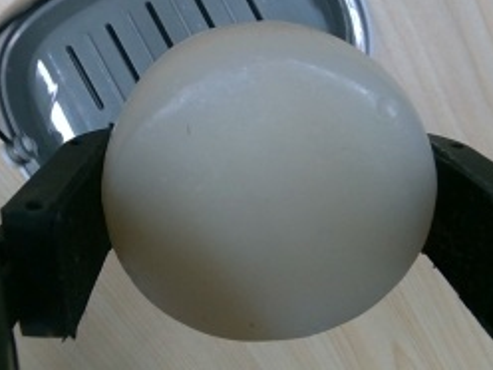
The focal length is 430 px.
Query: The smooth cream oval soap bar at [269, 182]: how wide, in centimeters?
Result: 6.2 centimeters
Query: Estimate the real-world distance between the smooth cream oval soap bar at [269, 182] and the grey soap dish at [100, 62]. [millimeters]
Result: 130 millimeters
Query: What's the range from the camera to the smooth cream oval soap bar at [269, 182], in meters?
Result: 0.076 meters
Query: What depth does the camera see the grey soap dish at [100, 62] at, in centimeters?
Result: 18.4 centimeters
